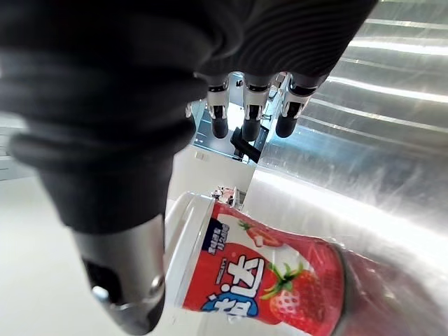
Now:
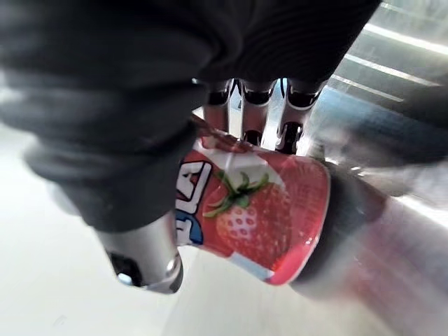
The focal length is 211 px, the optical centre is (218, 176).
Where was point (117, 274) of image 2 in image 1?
on the gripper
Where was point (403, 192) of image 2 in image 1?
[390, 276]
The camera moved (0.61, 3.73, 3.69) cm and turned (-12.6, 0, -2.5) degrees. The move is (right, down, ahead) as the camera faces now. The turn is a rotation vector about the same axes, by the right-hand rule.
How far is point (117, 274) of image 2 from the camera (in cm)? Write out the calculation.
Match in image 1: it moves with the camera, so can't triangulate
Depth by eye ≈ 8.3 cm
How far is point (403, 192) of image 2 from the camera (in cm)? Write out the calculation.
Match in image 1: (390, 276)
Lens distortion: small
Corrected for the turn = (390, 276) rotated by (12.6, 0, 2.5) degrees = (374, 230)
Shift in y = 230 - 192 = 38 px
Pixels from centre = 230 - 176 = 54 px
Depth = (focal length × move down - pixels from centre × move ahead) / shift = (211 × 3.73 - 54 × 3.69) / 38 = (787.03 - 199.26) / 38 = 587.77 / 38 = 15.5 cm
